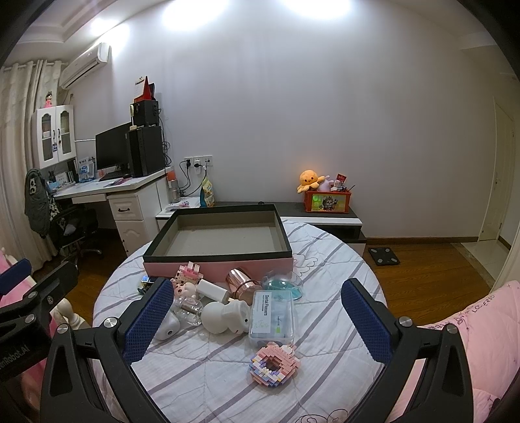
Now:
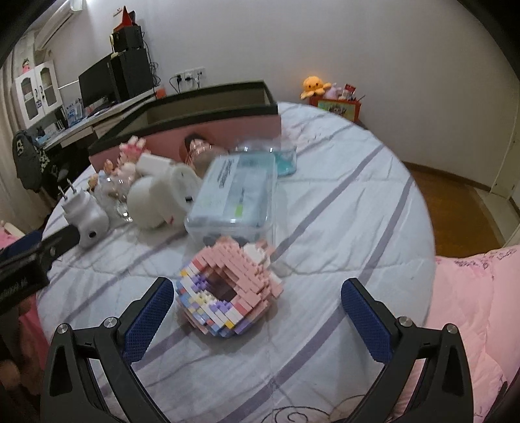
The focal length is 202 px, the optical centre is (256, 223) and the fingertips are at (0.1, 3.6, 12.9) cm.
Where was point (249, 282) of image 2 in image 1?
[287, 362]
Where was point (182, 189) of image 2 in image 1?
[244, 316]
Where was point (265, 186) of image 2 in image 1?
[288, 313]
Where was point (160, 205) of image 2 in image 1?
[230, 324]
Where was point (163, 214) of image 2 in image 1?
[231, 328]
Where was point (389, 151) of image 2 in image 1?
[365, 268]
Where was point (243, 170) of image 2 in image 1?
[275, 302]
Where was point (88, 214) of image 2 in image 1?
[167, 320]
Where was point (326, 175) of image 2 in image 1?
[320, 297]
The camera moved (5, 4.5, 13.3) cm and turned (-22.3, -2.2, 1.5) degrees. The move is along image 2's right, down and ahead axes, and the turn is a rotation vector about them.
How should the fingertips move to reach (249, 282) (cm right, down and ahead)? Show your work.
In image 1: (287, 362)
Lens distortion: too large to triangulate
Depth ≈ 10.0 cm
Right of the camera = (x - centre x) * depth / focal length = (249 - 256) * 10.0 / 202 = -0.3 cm
Down from the camera = (y - centre y) * depth / focal length = (282 - 223) * 10.0 / 202 = 2.9 cm
From the fingertips = (right, down, depth) - fingertips = (-0.3, 2.9, 10.0) - (0.1, 3.6, 12.9) = (-0.4, -0.7, -2.9) cm
Would the fingertips close on that exact spot? maybe
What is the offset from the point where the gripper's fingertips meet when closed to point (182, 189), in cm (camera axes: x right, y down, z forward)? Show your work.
In image 1: (244, 316)
Lens distortion: small
With the camera's turn undone = (244, 316) rotated by (22.3, 2.2, -1.5) degrees = (254, 232)
Shift in x = 254 - 182 = 72 px
Pixels from centre = 254 - 256 = -2 px
Depth = (focal length * move right - pixels from centre * move ahead) / shift = (202 * 5 - (-2) * 13.3) / 72 = (1010 - (-26.6)) / 72 = 1036.6 / 72 = 14.4 cm
Right of the camera ≈ -5.6 cm
Down from the camera ≈ -2.6 cm
From the fingertips = (right, down, depth) - fingertips = (-5.6, -2.6, 14.4) - (0.1, 3.6, 12.9) = (-5.7, -6.2, 1.5) cm
Would the fingertips close on that exact spot? no
